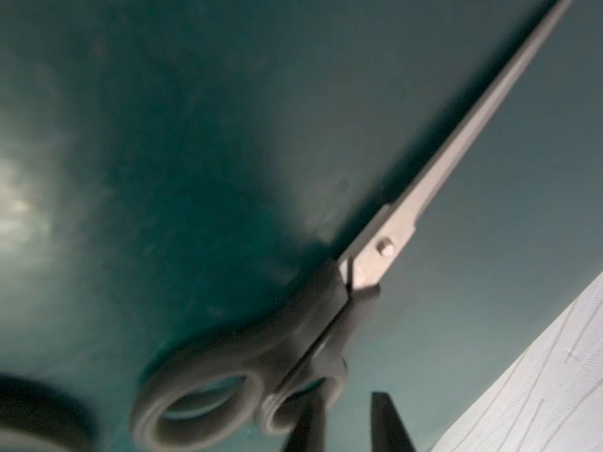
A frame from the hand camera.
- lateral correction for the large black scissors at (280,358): 0.6 inches left
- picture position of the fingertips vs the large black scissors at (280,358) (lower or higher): lower
